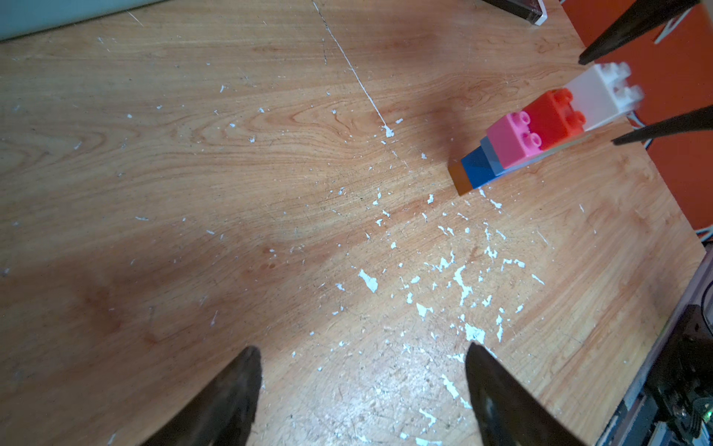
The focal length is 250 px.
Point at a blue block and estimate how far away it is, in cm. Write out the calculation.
Pixel: (479, 171)
Edge pixels: (470, 153), (485, 183)
Apparent span = √((485 - 470)² + (183 - 153)²) = 34 px
Actual span ≈ 3.1 cm
Depth = focal length · actual span / apparent span = 250 · 3.1 / 34 = 22.8 cm
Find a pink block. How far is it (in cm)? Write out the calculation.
Pixel: (516, 144)
Edge pixels: (503, 116), (525, 160)
Apparent span = √((525 - 503)² + (160 - 116)²) = 49 px
Actual span ≈ 3.4 cm
Depth = focal length · actual span / apparent span = 250 · 3.4 / 49 = 17.3 cm
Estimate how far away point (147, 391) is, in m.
0.140
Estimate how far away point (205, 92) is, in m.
0.198
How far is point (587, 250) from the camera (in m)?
0.326
